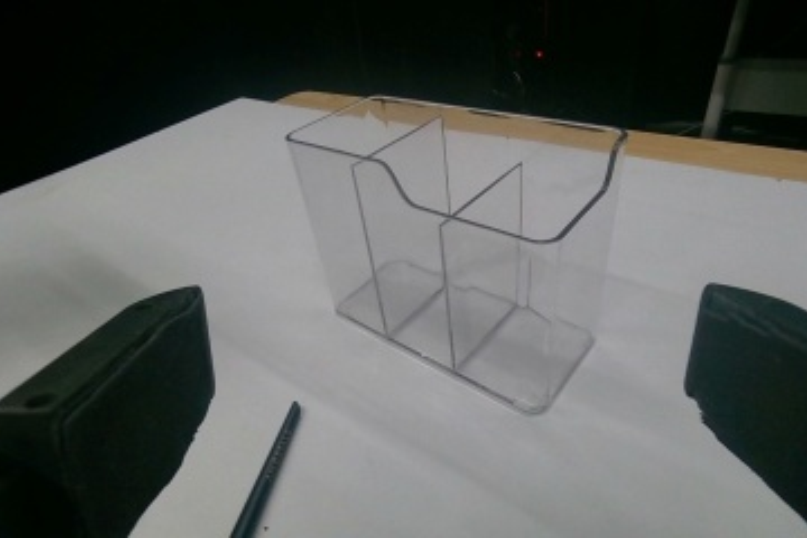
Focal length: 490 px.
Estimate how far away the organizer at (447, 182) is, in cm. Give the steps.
Real size ≈ 13.0 cm
Edges: (314, 231), (604, 275)
Size in the image = √((604 − 314)² + (275 − 231)²) = 293 px
Depth = focal length × real size / size in the image = 490 × 13.0 / 293 = 21.7 cm
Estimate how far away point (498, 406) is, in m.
0.205
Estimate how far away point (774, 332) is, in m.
0.067
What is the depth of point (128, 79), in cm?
94.7
